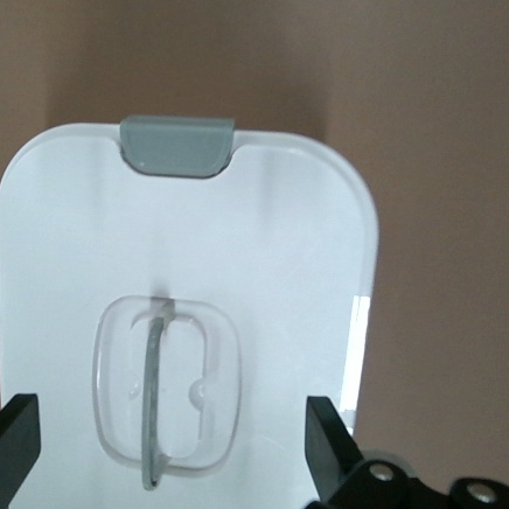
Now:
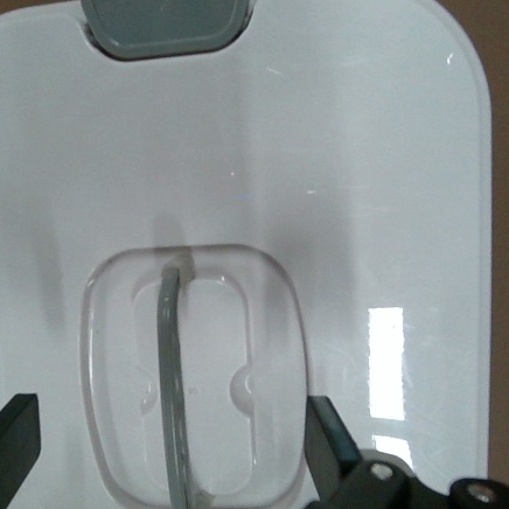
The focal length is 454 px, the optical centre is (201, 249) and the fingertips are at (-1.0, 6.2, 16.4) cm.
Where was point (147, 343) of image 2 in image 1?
[138, 356]
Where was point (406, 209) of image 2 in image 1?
[313, 297]
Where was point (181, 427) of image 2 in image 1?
[153, 414]
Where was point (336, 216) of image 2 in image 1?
[269, 294]
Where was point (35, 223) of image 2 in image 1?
[71, 270]
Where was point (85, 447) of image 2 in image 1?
[90, 418]
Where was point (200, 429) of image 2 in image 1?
[166, 414]
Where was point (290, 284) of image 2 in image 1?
[235, 332]
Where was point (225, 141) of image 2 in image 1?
[204, 237]
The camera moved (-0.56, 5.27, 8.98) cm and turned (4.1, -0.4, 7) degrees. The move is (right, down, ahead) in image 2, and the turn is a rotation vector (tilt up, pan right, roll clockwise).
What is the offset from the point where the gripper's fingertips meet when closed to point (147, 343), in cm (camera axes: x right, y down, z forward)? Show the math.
In image 1: (138, 356)
Lens distortion: small
Without the rotation = (138, 356) rotated by (-4.1, 0.4, -7) degrees = (156, 398)
Disparity in y = 398 - 343 = 55 px
Pixels from centre = 398 - 249 = 149 px
Depth = (focal length * move down - pixels from centre * move ahead) / disparity = (454 * 5.27 - 149 * 8.98) / 55 = (2392.58 - 1338.02) / 55 = 1054.56 / 55 = 19.2 cm
Right of the camera = (x - centre x) * depth / focal length = (147 - 201) * 19.2 / 454 = -2.3 cm
Down from the camera = (y - centre y) * depth / focal length = (343 - 249) * 19.2 / 454 = 4.0 cm
Offset = (right, down, depth) - fingertips = (-2.3, 4.0, 19.2) - (-1.0, 6.2, 16.4) = (-1.3, -2.2, 2.8) cm
Between the fingers? no
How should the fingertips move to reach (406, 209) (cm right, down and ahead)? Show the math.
In image 1: (313, 297)
Lens distortion: small
Without the rotation = (313, 297) rotated by (-4.1, 0.4, -7) degrees = (324, 316)
Disparity in y = 316 - 209 = 107 px
Pixels from centre = 316 - 249 = 67 px
Depth = (focal length * move down - pixels from centre * move ahead) / disparity = (454 * 5.27 - 67 * 8.98) / 107 = (2392.58 - 601.66) / 107 = 1790.92 / 107 = 16.7 cm
Right of the camera = (x - centre x) * depth / focal length = (406 - 201) * 16.7 / 454 = 7.5 cm
Down from the camera = (y - centre y) * depth / focal length = (209 - 249) * 16.7 / 454 = -1.5 cm
Offset = (right, down, depth) - fingertips = (7.5, -1.5, 16.7) - (-1.0, 6.2, 16.4) = (8.5, -7.7, 0.3) cm
Between the fingers? no
